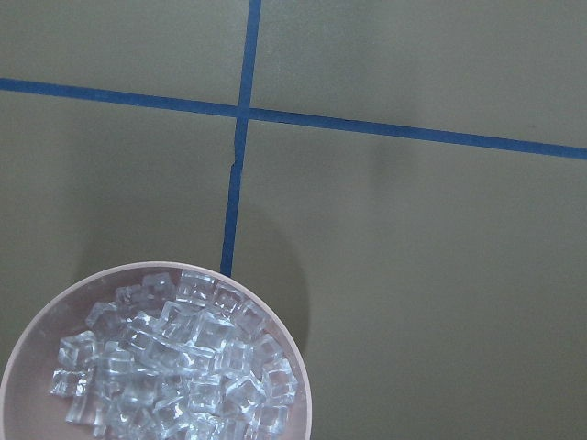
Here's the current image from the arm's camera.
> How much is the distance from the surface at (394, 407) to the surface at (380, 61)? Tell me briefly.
Straight line: 31.1 cm.
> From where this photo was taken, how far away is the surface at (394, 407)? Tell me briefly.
38.4 cm, roughly.
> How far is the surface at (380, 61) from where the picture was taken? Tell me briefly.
It's roughly 37.7 cm from the lens.
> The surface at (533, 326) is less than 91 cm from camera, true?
yes
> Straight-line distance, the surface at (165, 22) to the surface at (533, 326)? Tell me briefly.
Straight line: 42.8 cm.
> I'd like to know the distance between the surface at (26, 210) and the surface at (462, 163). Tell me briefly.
Straight line: 38.4 cm.
